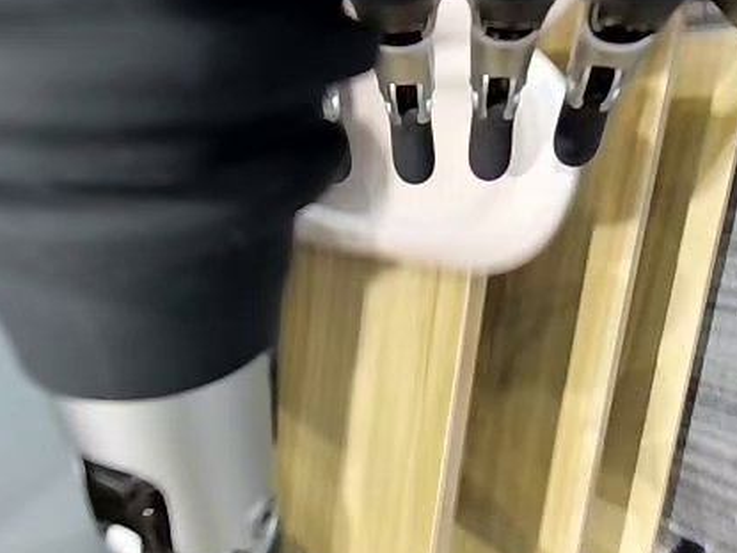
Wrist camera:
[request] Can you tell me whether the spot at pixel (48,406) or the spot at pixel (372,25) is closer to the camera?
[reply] the spot at pixel (372,25)
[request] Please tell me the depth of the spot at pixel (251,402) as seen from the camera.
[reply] 7.4 cm
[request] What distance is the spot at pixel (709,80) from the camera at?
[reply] 51.3 cm
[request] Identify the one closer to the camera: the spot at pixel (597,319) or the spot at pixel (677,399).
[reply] the spot at pixel (597,319)
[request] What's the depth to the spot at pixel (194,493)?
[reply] 7.4 cm
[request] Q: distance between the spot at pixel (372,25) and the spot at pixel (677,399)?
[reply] 59.7 cm
